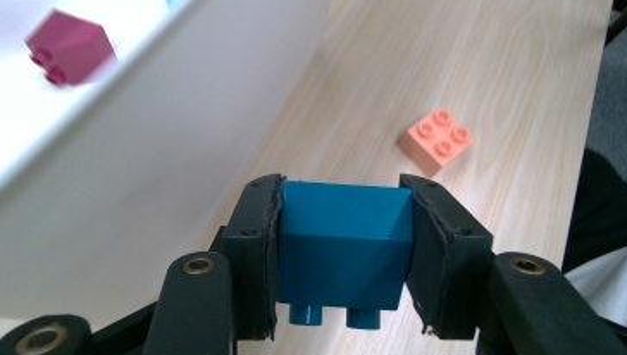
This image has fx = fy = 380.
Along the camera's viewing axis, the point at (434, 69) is 289 mm out.
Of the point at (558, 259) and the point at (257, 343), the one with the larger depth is the point at (558, 259).
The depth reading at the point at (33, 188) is 66 mm.
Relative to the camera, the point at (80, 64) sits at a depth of 229 mm.
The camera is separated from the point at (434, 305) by 73 mm.
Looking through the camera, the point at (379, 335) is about 200 mm away.
